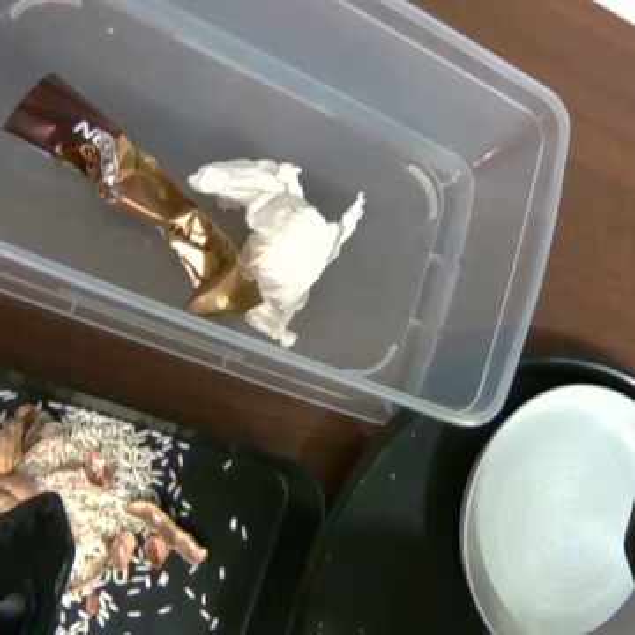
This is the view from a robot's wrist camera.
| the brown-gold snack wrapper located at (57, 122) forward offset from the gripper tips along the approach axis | 21.8 centimetres. |
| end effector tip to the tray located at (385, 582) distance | 27.9 centimetres. |
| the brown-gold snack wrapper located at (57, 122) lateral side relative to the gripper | Left. |
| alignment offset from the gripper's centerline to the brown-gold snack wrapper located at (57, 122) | 14.3 centimetres to the left, 3.6 centimetres up. |
